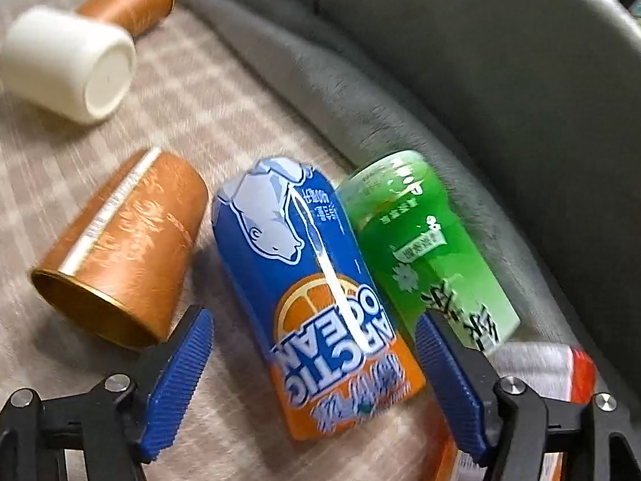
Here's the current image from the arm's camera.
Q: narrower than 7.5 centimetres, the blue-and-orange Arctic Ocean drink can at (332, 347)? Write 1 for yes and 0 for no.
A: 1
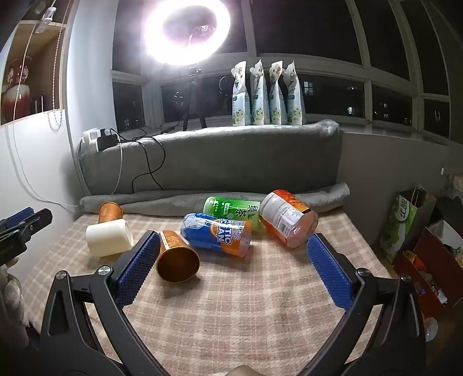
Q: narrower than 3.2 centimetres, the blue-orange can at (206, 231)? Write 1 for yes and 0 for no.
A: 0
